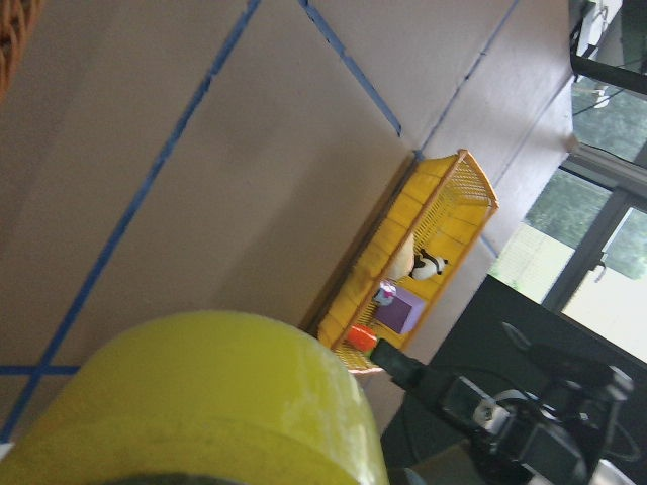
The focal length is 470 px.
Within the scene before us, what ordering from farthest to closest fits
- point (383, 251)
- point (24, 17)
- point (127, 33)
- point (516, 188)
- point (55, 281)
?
1. point (516, 188)
2. point (383, 251)
3. point (55, 281)
4. point (127, 33)
5. point (24, 17)

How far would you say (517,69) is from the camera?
2.657 ft

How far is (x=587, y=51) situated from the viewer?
1.02m

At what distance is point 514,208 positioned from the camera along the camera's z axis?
4.131 feet

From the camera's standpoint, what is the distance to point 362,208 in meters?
0.68

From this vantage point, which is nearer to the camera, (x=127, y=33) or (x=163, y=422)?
(x=163, y=422)

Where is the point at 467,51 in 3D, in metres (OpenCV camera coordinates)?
(0.202, -0.274, 0.661)

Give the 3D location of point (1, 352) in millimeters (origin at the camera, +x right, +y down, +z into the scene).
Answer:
(-261, 86, 378)

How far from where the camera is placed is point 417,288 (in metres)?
0.93

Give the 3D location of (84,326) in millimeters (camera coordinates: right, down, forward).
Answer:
(-217, 74, 426)

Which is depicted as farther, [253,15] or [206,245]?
[206,245]

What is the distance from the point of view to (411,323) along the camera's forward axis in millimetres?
885

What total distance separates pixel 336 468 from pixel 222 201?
0.39 m

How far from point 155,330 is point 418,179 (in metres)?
0.63

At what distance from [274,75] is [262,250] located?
8.09 inches

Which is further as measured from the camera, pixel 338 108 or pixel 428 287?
pixel 428 287

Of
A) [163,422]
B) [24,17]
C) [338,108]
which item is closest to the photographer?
[163,422]

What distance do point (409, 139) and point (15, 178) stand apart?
0.50m

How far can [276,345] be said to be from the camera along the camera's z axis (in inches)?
5.25

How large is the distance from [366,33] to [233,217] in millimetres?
239

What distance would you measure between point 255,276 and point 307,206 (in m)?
0.11

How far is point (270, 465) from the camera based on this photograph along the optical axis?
10.6 cm

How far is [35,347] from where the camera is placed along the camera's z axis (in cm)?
39.9
